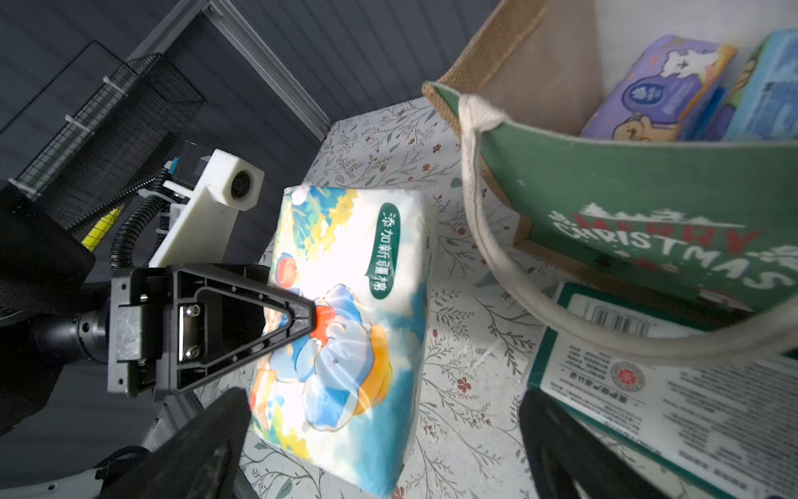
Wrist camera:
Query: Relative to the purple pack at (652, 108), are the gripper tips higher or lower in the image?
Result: Lower.
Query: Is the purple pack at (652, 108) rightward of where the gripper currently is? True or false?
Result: True.
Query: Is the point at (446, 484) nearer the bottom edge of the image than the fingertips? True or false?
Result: True.
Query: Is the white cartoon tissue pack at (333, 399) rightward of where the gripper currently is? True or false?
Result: False.
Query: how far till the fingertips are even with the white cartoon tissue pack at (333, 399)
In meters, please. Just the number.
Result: 0.034
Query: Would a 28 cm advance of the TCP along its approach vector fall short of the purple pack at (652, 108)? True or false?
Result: False.
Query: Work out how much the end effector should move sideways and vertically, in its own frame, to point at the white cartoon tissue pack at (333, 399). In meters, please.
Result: 0.029 left / 0.045 down
